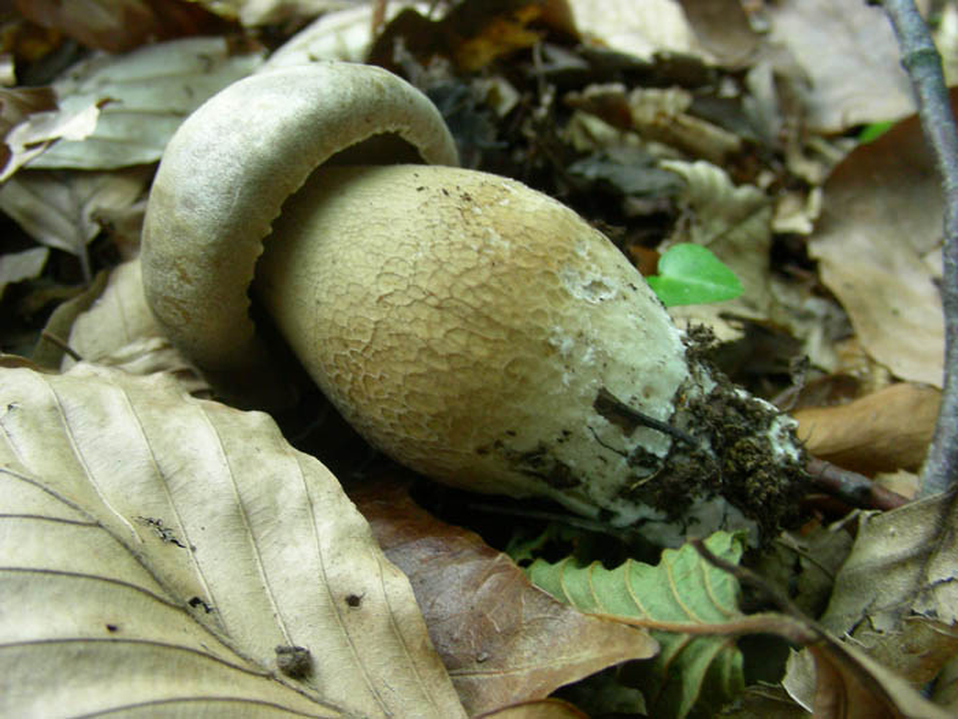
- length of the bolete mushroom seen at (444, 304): 10 centimetres
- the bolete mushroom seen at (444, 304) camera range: 14 centimetres
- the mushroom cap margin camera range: 14 centimetres
